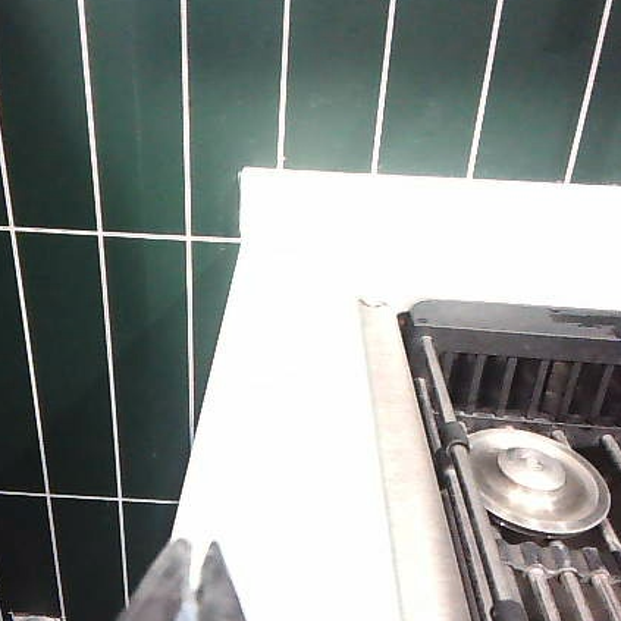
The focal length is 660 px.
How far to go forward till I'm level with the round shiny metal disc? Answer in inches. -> ~8.4 inches
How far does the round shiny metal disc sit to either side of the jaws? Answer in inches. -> 6.3 inches right
